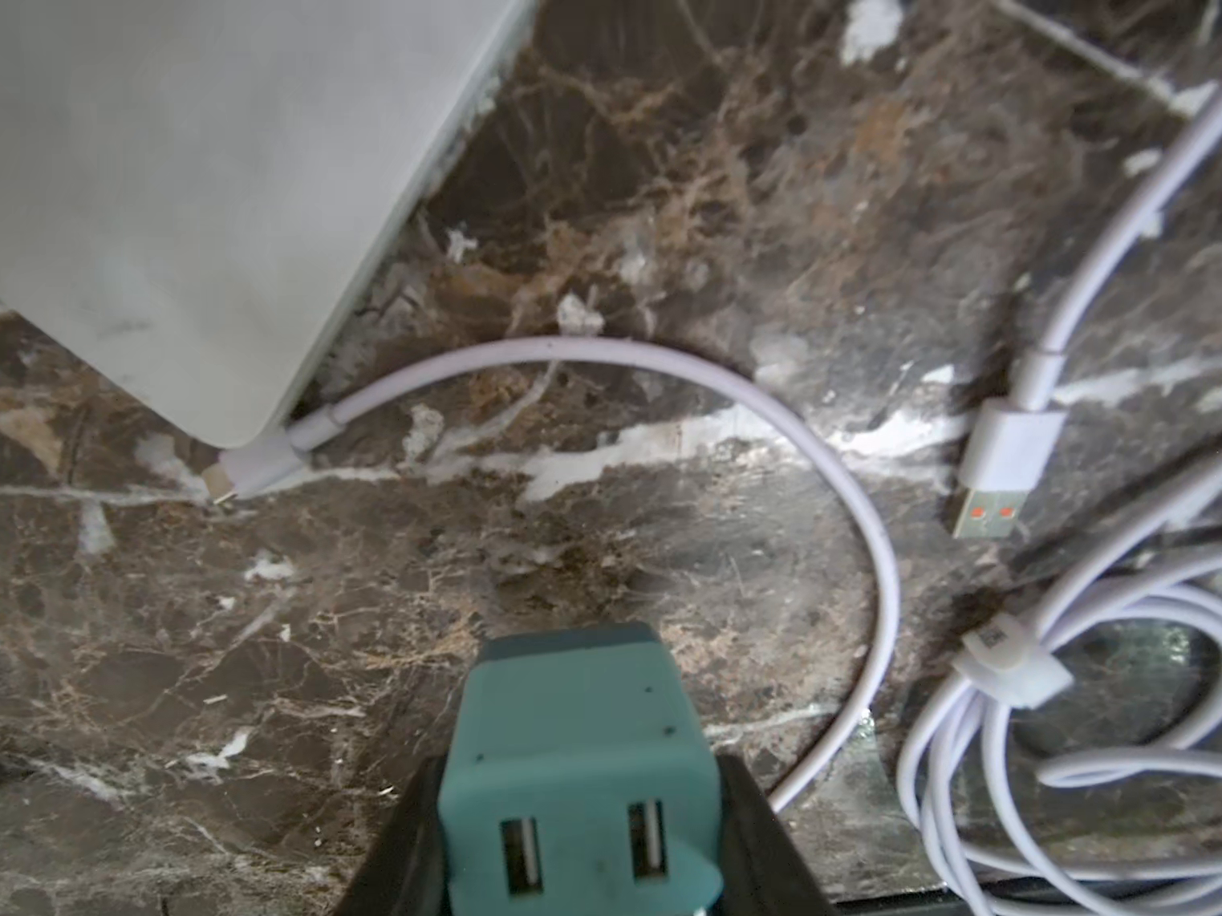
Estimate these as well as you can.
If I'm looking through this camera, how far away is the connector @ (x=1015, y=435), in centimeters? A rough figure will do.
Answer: approximately 10 centimeters
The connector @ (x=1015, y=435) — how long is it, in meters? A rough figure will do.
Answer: approximately 0.03 meters
